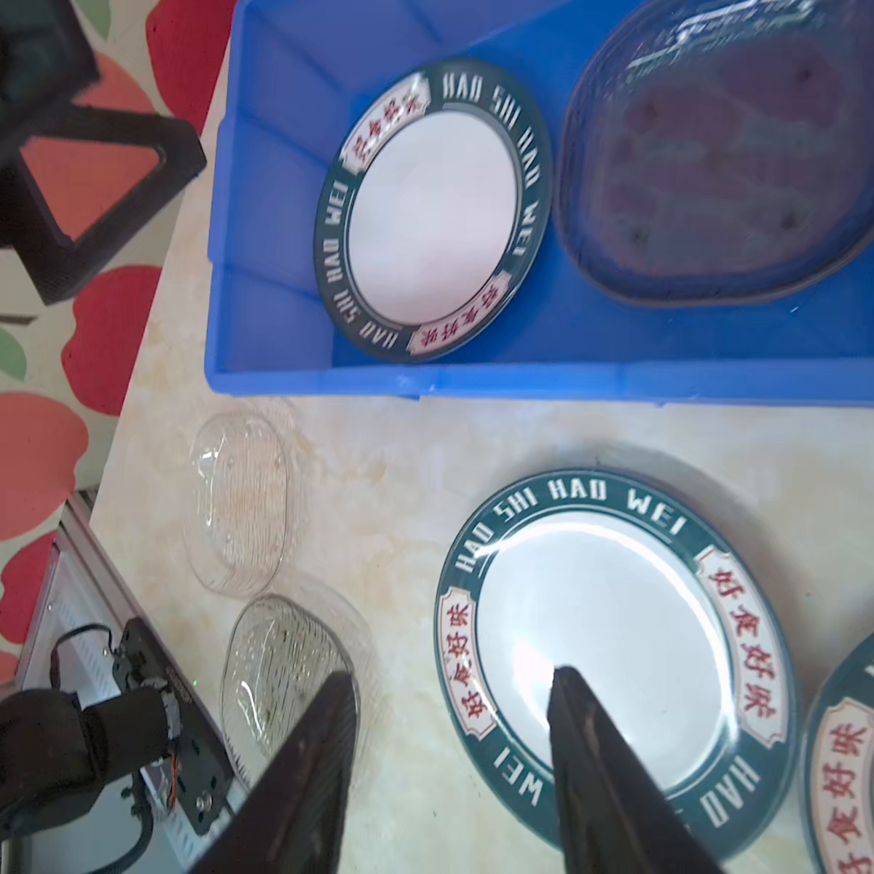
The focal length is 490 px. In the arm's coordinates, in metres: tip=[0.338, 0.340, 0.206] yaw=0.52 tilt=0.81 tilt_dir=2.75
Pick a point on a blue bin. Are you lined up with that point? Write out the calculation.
Blue bin: at (575, 384)
Going straight down, the gripper lands at: (641, 568)
Error right in the image ≈ 0.001 m
Error up in the image ≈ 0.072 m
Image right, in the arm's axes = (cos(yaw), sin(yaw)) = (cos(0.52), sin(0.52)) = (0.868, 0.497)
Image up, in the arm's axes = (-sin(yaw), cos(yaw)) = (-0.497, 0.868)
Move = error right × image right + error up × image up = 0.001 × (0.868, 0.497) + 0.072 × (-0.497, 0.868) = (-0.035, 0.063) m
New position = tip + move = (0.338, 0.340) + (-0.035, 0.063) = (0.303, 0.403) m
Distance to move = √((-0.035)² + 0.063²) = 0.072 m
Lined up (within 0.02 m)? 0.072 ≥ 0.02, so no
